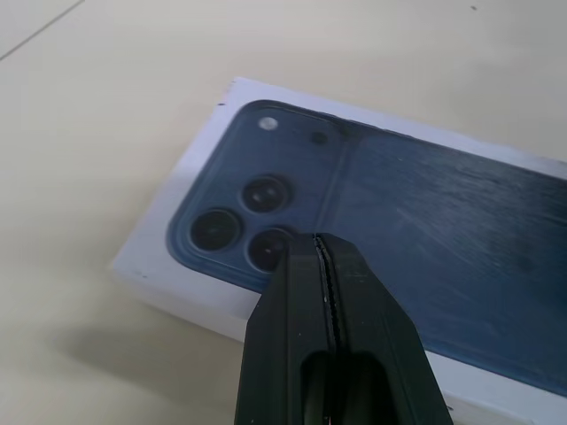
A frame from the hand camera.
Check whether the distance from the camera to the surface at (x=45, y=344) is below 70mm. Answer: No
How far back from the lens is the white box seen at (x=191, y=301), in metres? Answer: 0.097m
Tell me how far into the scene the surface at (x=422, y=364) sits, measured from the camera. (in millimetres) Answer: 58mm
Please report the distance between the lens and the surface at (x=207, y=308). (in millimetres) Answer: 96mm
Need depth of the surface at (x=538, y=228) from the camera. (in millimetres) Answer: 115mm
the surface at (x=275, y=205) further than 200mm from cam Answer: No
